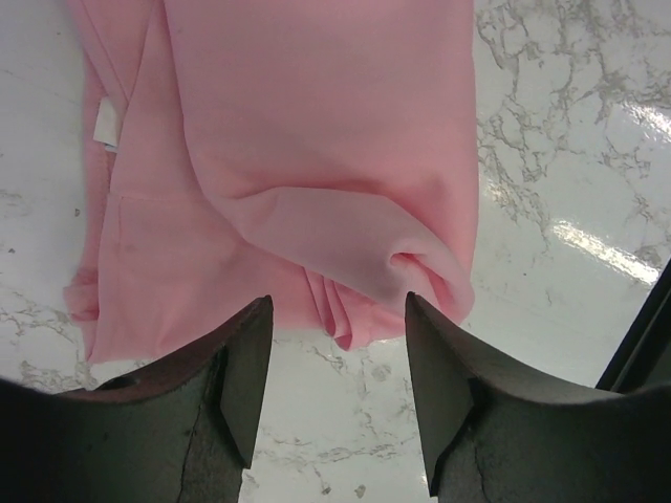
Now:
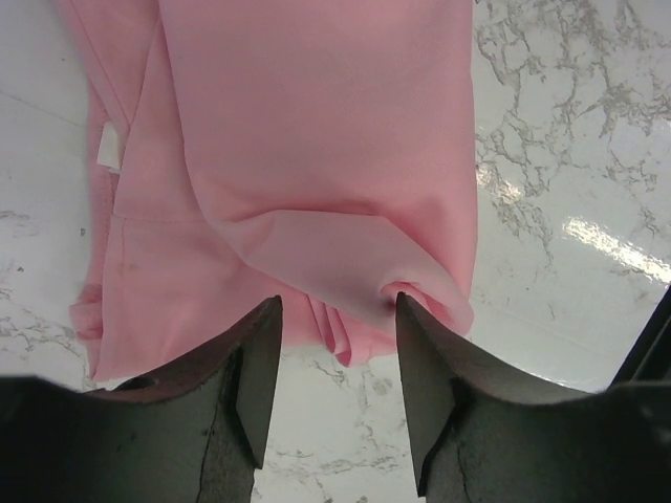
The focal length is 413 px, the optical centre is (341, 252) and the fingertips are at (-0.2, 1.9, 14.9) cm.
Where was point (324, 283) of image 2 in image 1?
[327, 262]
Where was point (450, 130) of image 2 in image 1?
[453, 109]
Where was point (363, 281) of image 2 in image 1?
[366, 259]
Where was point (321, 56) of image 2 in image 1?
[325, 32]
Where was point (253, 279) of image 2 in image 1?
[254, 258]
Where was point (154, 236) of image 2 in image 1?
[152, 215]
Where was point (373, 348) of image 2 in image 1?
[374, 331]
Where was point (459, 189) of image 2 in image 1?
[462, 169]
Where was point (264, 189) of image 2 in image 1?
[266, 166]
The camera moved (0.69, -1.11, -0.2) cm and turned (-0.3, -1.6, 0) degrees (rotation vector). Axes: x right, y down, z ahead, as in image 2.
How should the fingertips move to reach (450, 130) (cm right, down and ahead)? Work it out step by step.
In image 1: (453, 109)
Lens distortion: small
Corrected for the turn = (453, 109) rotated by (0.3, 1.6, 0) degrees = (466, 105)
Parallax in y = 105 − 130 = -25 px
Pixels from centre = 105 − 252 = -147 px
Depth = (focal length × move down − pixels from centre × move ahead) / parallax = (413 × (-1.11) − (-147) × (-0.2)) / (-25) = (-458.43 − 29.4) / (-25) = -487.83 / (-25) = 19.5 cm
Right of the camera = (x − centre x) × depth / focal length = (450 − 341) × 19.5 / 413 = 5.1 cm
Down from the camera = (y − centre y) × depth / focal length = (130 − 252) × 19.5 / 413 = -5.8 cm
Offset = (right, down, depth) − fingertips = (5.1, -5.8, 19.5) − (-0.2, 1.9, 14.9) = (5.3, -7.7, 4.6) cm
If I closed now, would that point be between the fingertips? no
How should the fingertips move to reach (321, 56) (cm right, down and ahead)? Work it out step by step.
In image 1: (325, 32)
Lens distortion: small
Corrected for the turn = (325, 32) rotated by (0.3, 1.6, 0) degrees = (337, 29)
Parallax in y = 29 − 56 = -27 px
Pixels from centre = 29 − 252 = -223 px
Depth = (focal length × move down − pixels from centre × move ahead) / parallax = (413 × (-1.11) − (-223) × (-0.2)) / (-27) = (-458.43 − 44.6) / (-27) = -503.03 / (-27) = 18.6 cm
Right of the camera ≈ -0.9 cm
Down from the camera ≈ -9.0 cm
Offset = (right, down, depth) − fingertips = (-0.9, -9.0, 18.6) − (-0.2, 1.9, 14.9) = (-0.7, -10.9, 3.7) cm
If I closed now, would that point be between the fingertips? no
